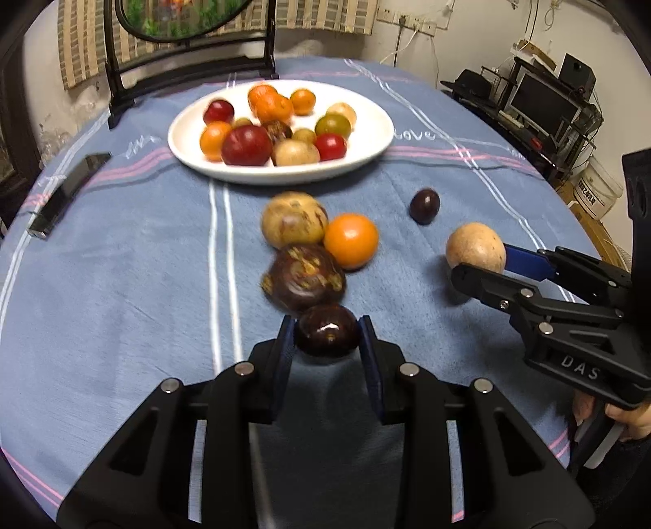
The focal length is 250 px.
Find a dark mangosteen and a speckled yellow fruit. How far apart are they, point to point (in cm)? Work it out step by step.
Dark mangosteen: at (303, 279), depth: about 13.4 cm
Speckled yellow fruit: at (294, 219), depth: about 15.2 cm
Offset in the image plane: about 3.6 cm
Depth offset = 15.2 - 13.4 = 1.8 cm
Distance = sqrt(offset in the image plane^2 + depth offset^2) = sqrt(3.6^2 + 1.8^2) = 4.0 cm
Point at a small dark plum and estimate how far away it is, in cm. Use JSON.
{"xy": [328, 330], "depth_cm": 10.6}
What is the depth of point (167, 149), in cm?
21.6
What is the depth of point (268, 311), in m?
0.15
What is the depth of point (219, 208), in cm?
18.8
